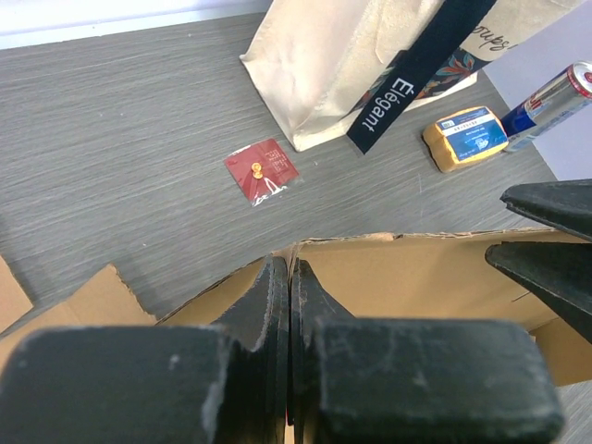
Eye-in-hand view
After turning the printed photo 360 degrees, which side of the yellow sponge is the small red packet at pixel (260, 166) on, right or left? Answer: Left.
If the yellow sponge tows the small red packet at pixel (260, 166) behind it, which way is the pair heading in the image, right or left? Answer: Right.
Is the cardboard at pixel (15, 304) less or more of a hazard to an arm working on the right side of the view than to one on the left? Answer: Less.
